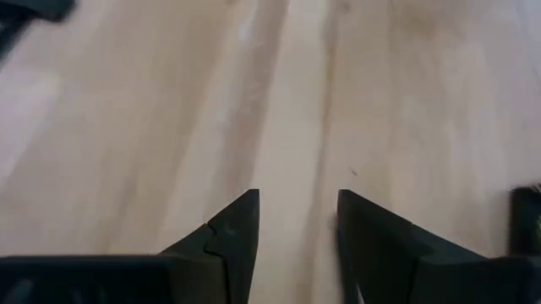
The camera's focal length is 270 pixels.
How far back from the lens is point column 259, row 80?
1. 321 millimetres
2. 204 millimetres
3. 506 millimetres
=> 2.
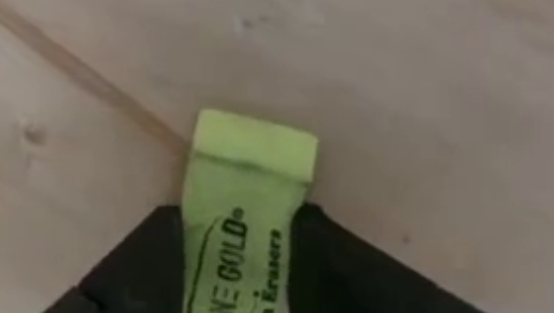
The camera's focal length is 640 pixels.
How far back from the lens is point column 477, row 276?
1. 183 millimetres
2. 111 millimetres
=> 2.
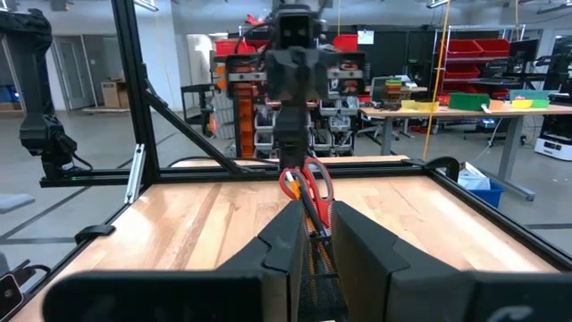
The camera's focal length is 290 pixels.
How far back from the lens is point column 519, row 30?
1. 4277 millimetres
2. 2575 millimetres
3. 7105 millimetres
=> 1.
